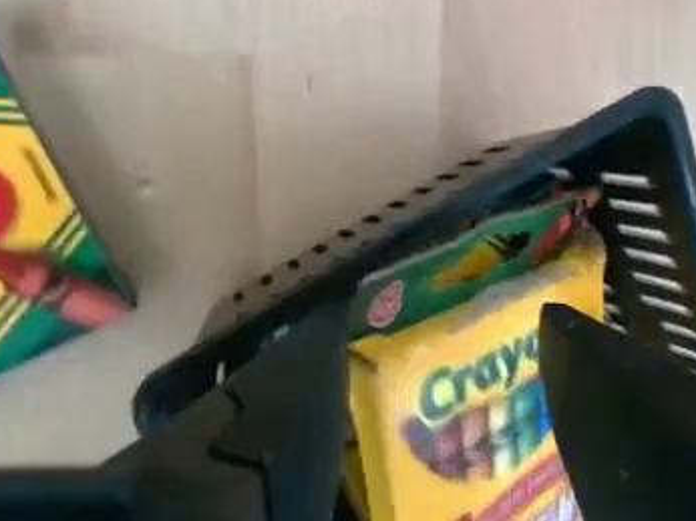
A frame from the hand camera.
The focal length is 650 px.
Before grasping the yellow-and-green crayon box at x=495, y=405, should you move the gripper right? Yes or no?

Yes

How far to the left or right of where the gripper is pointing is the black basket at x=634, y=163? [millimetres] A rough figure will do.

Right by 40 millimeters

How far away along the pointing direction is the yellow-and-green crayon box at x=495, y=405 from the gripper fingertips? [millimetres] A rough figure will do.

About 16 millimeters

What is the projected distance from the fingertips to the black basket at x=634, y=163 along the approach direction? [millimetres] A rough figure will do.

About 35 millimeters

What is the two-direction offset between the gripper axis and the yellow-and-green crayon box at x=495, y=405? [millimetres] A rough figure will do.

Right by 11 millimeters and down by 27 millimeters

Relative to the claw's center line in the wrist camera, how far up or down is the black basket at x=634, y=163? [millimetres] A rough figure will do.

Up by 19 millimeters

